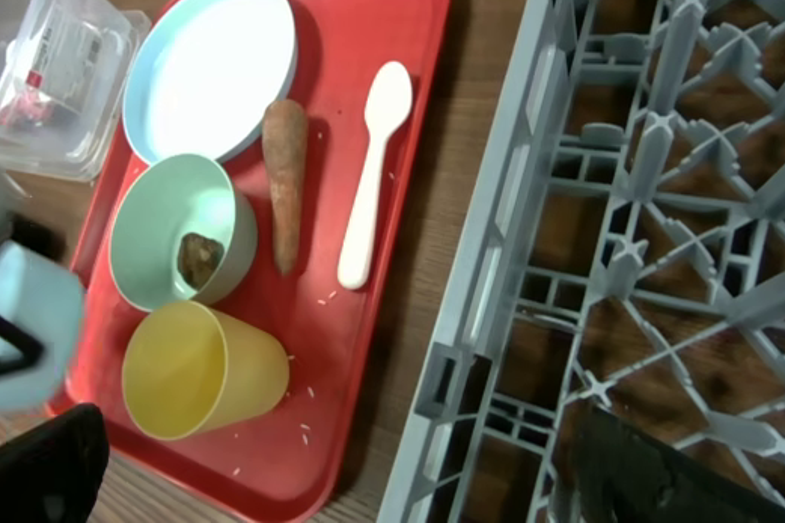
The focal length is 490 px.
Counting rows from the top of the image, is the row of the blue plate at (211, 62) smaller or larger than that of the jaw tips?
smaller
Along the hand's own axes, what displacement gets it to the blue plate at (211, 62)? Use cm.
left by 11.7 centimetres, up by 4.3 centimetres, forward by 39.4 centimetres
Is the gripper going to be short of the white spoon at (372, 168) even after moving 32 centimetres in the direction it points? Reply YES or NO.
NO
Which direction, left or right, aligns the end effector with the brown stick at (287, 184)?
left
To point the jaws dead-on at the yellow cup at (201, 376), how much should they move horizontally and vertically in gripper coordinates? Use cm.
left by 9.0 centimetres, down by 13.3 centimetres
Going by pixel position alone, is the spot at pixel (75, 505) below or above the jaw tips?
below
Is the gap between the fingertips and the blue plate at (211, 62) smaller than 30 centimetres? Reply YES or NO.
NO
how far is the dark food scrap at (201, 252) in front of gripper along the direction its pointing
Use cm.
25.8 centimetres
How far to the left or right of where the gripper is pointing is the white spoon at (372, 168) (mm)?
right by 21 millimetres
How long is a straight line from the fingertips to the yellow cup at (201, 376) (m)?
0.241 metres
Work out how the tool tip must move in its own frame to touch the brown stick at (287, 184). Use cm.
left by 3.8 centimetres, down by 3.0 centimetres, forward by 26.0 centimetres
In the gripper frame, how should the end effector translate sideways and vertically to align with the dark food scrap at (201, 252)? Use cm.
left by 10.4 centimetres, down by 8.2 centimetres
